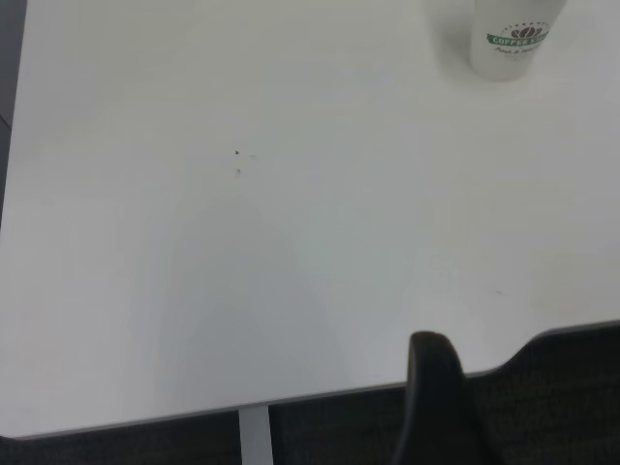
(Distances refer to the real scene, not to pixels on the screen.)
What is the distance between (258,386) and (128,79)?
13.62 inches

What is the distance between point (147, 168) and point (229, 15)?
0.201 metres

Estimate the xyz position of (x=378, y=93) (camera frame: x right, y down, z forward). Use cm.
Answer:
(6.1, -14.5, 58.7)

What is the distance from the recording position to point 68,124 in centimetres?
59.1

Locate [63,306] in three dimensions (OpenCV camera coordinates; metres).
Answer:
(-0.215, 0.057, 0.507)

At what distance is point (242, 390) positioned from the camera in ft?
1.537

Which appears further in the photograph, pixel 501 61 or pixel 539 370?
pixel 539 370

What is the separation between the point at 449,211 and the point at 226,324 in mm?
217

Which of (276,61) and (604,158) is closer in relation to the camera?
(604,158)

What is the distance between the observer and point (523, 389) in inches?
50.65

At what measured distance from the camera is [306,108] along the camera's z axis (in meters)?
0.584

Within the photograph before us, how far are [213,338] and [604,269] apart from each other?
327 millimetres

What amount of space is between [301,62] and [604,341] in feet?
3.430

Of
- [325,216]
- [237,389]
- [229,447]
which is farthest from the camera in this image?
[229,447]

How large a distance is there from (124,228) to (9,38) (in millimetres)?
387

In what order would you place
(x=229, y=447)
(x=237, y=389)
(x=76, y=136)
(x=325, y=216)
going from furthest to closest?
(x=229, y=447) > (x=76, y=136) > (x=325, y=216) > (x=237, y=389)

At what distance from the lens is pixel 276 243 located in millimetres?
522

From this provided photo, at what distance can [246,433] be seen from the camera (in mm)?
1267

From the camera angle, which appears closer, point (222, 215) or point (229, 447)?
point (222, 215)

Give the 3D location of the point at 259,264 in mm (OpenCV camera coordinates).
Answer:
(-50, 22, 514)

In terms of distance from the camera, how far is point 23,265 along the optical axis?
526mm

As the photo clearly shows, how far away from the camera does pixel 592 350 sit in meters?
1.315

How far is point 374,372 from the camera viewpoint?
469 mm
